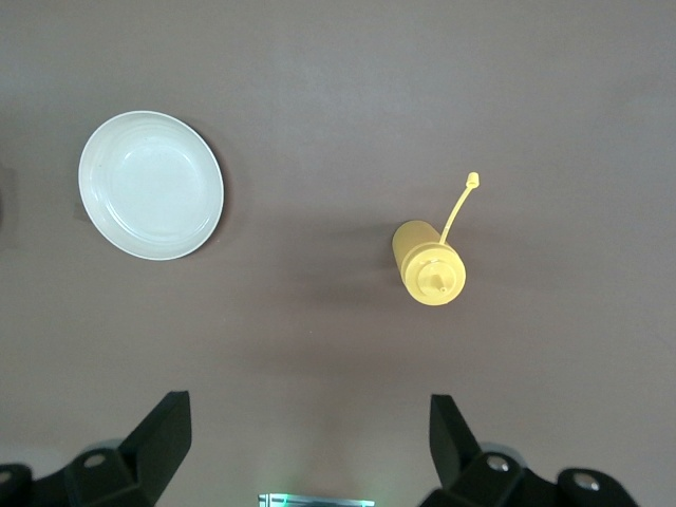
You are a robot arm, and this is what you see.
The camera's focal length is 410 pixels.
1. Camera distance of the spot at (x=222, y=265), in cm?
I'd say 59.2 centimetres.
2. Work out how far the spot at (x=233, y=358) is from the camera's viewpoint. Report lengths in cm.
The camera is 63.0 centimetres from the spot at (x=233, y=358).
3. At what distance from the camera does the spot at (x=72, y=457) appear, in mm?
The spot at (x=72, y=457) sits about 690 millimetres away.
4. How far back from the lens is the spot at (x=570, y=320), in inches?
About 23.2 inches from the camera.
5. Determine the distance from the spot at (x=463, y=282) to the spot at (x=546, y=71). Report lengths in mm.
I'd say 308 millimetres.
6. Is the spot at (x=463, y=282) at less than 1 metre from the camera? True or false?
True.
